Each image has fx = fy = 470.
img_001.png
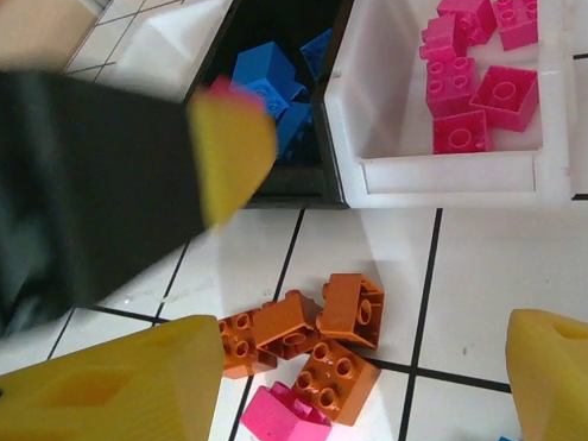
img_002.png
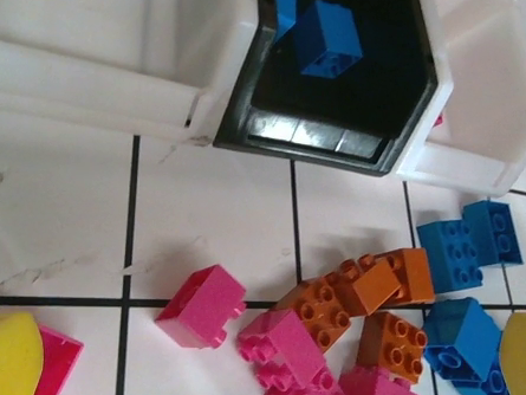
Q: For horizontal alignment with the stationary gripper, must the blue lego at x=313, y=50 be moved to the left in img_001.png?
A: Nope.
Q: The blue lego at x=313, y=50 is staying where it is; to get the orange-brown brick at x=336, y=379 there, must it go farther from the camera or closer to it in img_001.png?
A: farther
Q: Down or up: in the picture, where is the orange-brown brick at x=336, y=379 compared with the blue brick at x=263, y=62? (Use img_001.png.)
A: down
